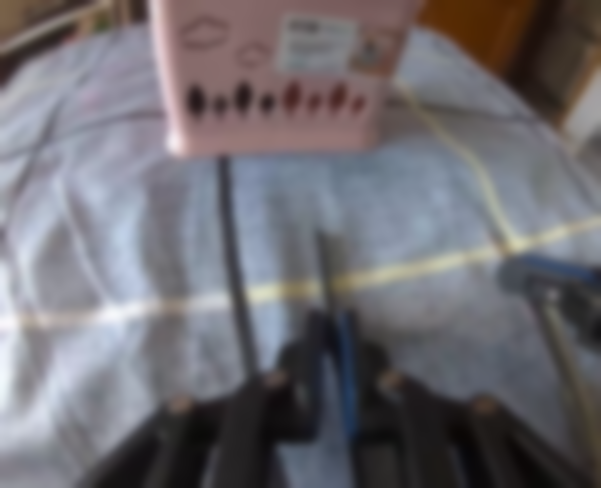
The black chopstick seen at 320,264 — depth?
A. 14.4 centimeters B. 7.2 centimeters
A. 14.4 centimeters
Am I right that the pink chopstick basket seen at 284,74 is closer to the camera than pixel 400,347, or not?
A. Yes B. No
B. No
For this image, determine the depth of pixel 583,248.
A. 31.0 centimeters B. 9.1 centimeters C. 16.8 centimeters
C. 16.8 centimeters
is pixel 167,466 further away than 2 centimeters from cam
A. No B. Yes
B. Yes
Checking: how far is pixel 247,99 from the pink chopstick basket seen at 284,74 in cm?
2.6 centimeters.
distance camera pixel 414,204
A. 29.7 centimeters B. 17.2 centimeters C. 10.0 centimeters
B. 17.2 centimeters
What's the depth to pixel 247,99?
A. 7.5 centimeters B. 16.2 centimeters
B. 16.2 centimeters
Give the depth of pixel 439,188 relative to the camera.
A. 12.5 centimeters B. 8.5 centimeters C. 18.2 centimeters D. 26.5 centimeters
C. 18.2 centimeters
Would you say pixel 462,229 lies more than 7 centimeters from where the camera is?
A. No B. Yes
B. Yes
